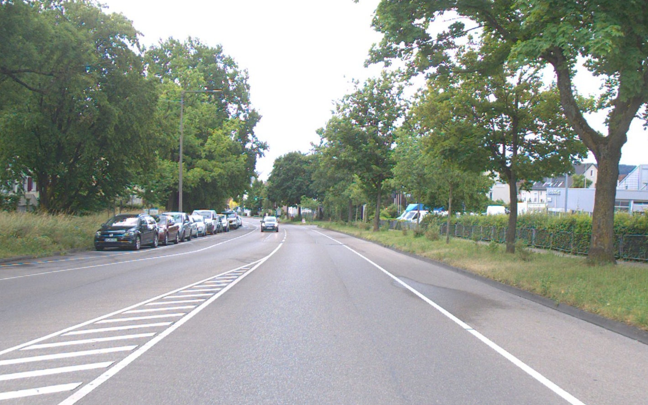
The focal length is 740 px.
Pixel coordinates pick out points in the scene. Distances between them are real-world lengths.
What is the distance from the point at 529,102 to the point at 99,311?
17.6 metres

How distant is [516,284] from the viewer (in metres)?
15.6

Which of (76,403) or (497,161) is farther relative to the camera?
(497,161)

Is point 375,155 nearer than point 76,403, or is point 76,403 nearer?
point 76,403

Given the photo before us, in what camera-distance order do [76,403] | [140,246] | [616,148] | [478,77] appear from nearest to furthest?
[76,403]
[616,148]
[478,77]
[140,246]

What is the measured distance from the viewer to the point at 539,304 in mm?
13423

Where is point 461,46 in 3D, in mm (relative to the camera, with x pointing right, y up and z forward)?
(4435, 4773, 23760)

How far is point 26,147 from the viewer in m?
38.5

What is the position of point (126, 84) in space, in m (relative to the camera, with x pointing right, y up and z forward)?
(-11.60, 6.61, 43.58)

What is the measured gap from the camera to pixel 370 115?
56608 mm

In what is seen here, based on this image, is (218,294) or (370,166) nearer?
(218,294)

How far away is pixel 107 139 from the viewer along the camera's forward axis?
141 ft

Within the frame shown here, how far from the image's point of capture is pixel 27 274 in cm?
1922

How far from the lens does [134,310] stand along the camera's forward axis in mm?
12119

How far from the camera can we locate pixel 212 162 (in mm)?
76554

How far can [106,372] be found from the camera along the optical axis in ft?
24.1

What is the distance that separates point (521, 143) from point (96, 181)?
2805 cm

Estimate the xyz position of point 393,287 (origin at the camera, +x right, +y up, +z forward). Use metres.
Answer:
(1.53, -1.79, 16.15)

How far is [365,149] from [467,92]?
3403cm

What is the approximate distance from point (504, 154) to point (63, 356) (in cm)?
1991

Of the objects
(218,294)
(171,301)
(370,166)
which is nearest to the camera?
(171,301)

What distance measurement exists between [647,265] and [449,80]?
781 centimetres

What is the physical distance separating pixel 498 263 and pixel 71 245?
1715 centimetres
